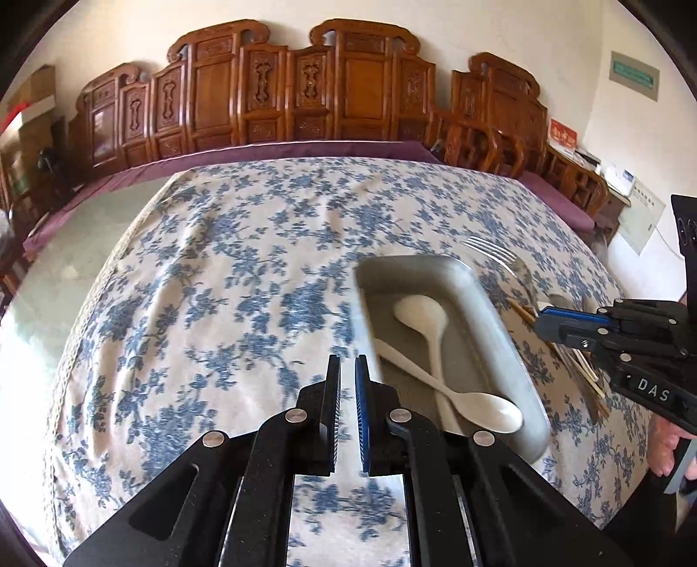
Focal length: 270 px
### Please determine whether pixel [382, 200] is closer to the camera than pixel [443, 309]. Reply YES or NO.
NO

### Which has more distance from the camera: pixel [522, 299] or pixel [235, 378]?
pixel [522, 299]

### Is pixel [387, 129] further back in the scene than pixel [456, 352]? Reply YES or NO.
YES

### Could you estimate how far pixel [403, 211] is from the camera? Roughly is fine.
roughly 0.42 m

